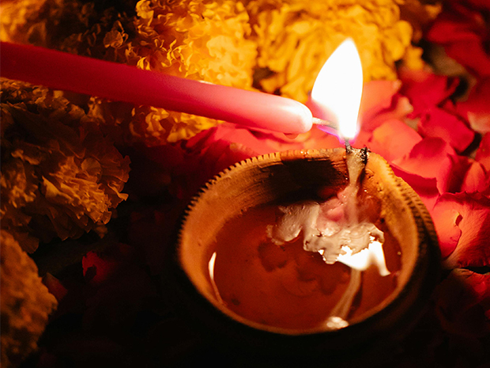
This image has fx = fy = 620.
The z-distance from the camera to the red rose petal at (472, 228) is 17.6 cm.
The distance from the camera to the surface at (463, 234) is 17.7 cm.
The surface at (216, 100) is at a depth of 16.3 cm.
From the viewpoint of this photo, the flame at (341, 88) is 17.3 cm away.
The range from the camera to the oil lamp is 17.0 cm.
The surface at (463, 234) lies at a distance from the oil lamp at (310, 241) of about 4.4 cm.
